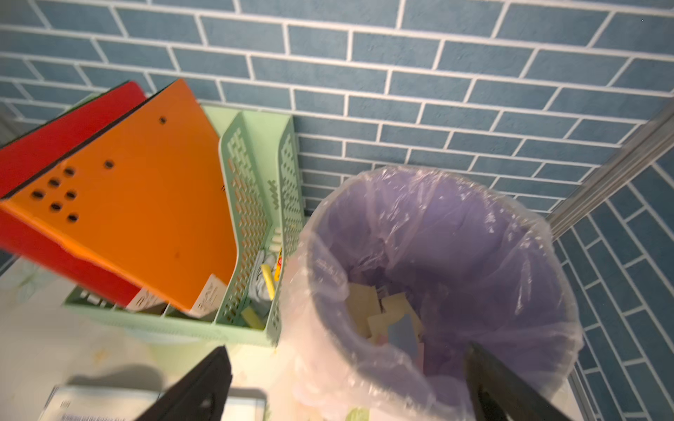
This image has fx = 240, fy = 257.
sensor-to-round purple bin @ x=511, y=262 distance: 10.1 inches
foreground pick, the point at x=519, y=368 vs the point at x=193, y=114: The point at x=519, y=368
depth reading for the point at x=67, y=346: 16.2 inches
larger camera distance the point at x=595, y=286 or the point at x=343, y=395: The point at x=595, y=286
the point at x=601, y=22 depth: 11.0 inches
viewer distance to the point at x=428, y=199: 12.1 inches
